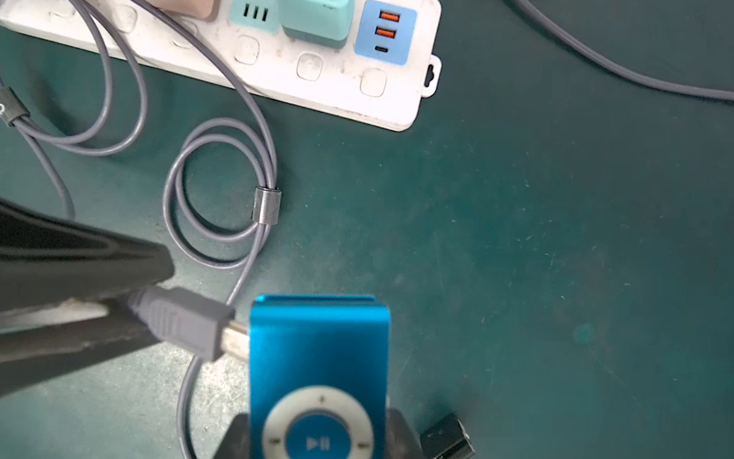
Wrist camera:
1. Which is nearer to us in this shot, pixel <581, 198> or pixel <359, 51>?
pixel <359, 51>
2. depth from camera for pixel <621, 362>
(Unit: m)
0.308
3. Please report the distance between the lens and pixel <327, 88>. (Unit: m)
0.261
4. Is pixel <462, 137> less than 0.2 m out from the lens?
no
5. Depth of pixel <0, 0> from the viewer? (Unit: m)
0.246
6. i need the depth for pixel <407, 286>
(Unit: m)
0.296
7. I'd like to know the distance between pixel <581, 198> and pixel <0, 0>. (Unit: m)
0.420
